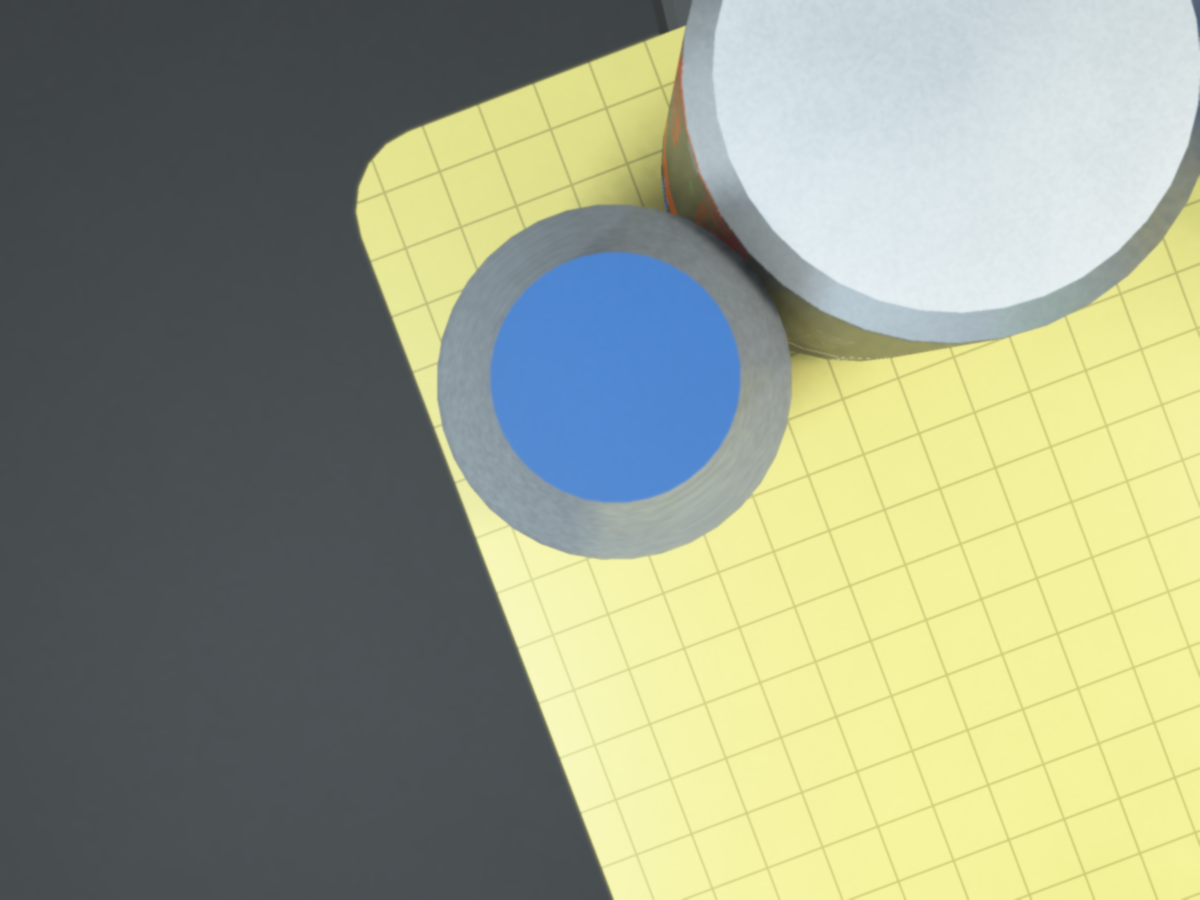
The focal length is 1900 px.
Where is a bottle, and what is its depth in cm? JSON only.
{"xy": [614, 382], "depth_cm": 22.7}
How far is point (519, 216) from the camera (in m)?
0.368
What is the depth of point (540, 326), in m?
0.227
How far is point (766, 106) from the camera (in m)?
0.257
